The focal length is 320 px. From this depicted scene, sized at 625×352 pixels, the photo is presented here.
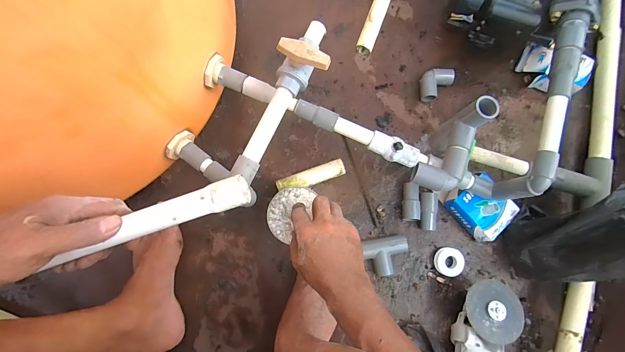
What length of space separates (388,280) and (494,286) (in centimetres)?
17.7

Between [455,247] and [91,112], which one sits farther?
[455,247]

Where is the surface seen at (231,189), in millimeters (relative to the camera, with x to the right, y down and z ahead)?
(-78, 13, 307)

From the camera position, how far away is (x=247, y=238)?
2.056 ft

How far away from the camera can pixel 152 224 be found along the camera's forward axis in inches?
12.59

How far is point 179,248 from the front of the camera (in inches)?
22.46

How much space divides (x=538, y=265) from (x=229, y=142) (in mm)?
608

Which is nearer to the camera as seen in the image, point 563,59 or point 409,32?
point 563,59

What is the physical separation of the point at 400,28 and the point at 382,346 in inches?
25.33

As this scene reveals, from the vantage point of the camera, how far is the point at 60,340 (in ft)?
1.36

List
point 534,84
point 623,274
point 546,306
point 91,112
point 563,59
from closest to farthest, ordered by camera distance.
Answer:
point 91,112, point 623,274, point 563,59, point 546,306, point 534,84

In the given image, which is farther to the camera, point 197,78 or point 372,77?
point 372,77

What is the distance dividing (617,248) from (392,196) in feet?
1.12

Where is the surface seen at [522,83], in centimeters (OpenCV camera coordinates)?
(45.0, -19.8, 68.4)

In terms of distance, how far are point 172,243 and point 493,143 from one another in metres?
0.66

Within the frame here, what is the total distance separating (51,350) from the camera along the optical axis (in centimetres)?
40.1

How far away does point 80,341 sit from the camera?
0.43 m

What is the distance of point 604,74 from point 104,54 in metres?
0.84

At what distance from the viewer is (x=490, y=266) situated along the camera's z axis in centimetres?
61.9

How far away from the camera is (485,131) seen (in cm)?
66.8

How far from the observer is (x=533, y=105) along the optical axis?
679mm

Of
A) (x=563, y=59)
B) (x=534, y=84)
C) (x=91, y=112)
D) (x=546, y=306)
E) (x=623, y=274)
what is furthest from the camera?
(x=534, y=84)

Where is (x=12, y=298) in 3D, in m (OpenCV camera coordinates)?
(-0.557, 0.228, 0.592)
